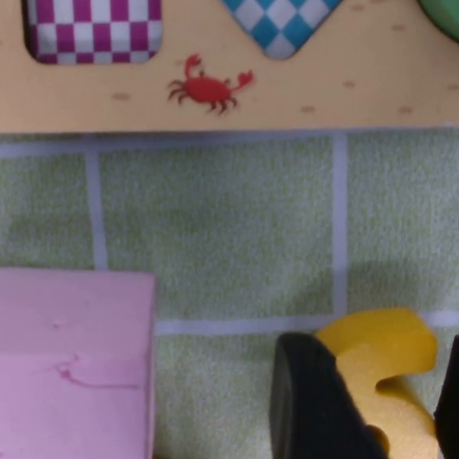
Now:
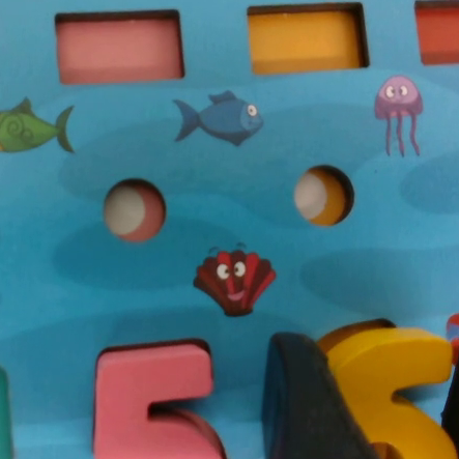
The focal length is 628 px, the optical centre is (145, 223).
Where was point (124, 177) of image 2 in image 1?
out of view
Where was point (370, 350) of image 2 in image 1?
moved
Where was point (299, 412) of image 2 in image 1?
on the gripper
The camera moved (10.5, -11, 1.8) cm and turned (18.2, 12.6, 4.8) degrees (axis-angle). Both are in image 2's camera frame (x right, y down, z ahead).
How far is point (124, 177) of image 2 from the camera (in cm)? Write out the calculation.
Same point in image 1: out of view, so can't triangulate
Estimated depth ≈ 11.4 cm
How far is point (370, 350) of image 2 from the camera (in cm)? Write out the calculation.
Same point in image 1: it moved, so can't triangulate
Estimated depth ≈ 10.5 cm
